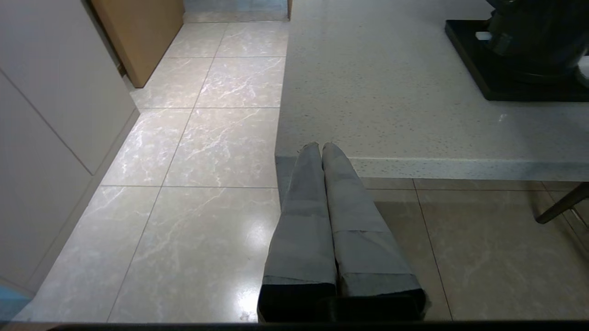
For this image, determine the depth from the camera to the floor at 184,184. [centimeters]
Somewhere near 141.9 cm.
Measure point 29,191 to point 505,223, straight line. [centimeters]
About 184.7 cm apart.
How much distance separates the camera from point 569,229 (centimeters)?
120.0 cm from the camera.
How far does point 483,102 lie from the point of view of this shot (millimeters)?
Somewhere near 440 mm.
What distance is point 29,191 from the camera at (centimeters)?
I'd say 106.9 cm.
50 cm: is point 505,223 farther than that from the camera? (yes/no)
Yes
